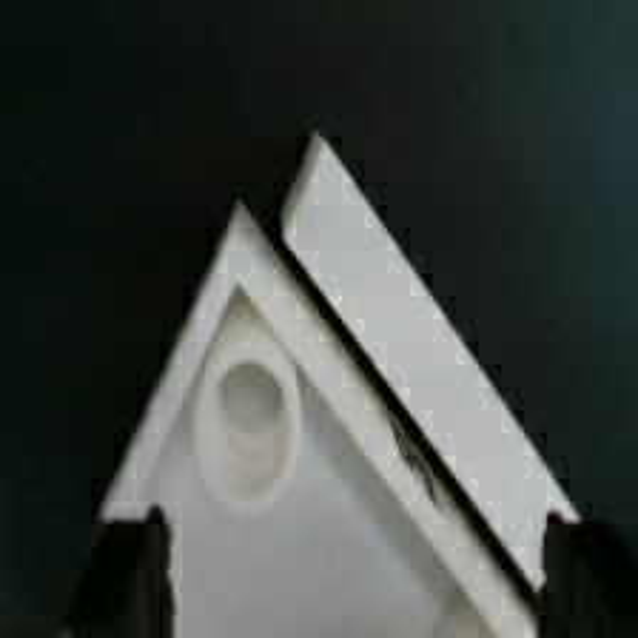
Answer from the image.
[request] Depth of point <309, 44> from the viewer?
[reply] Roughly 5.9 inches from the viewpoint.
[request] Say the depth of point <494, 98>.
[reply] About 6.3 inches.
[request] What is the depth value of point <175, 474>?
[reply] Maybe 6.5 inches.
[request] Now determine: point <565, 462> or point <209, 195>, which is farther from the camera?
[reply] point <565, 462>
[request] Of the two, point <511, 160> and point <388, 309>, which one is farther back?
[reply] The farther one is point <511, 160>.
